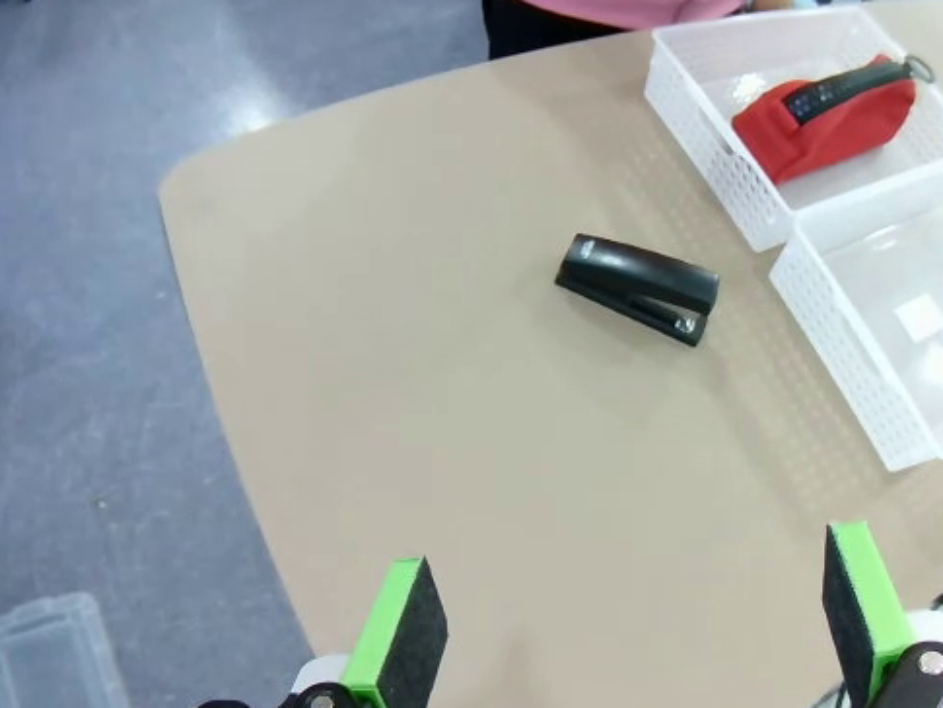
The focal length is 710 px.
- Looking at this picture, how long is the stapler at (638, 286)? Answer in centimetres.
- ~11.2 centimetres
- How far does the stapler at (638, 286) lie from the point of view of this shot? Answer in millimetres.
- ~498 millimetres
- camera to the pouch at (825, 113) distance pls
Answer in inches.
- ~21.1 inches
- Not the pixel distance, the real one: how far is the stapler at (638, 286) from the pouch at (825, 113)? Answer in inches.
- ~9.0 inches
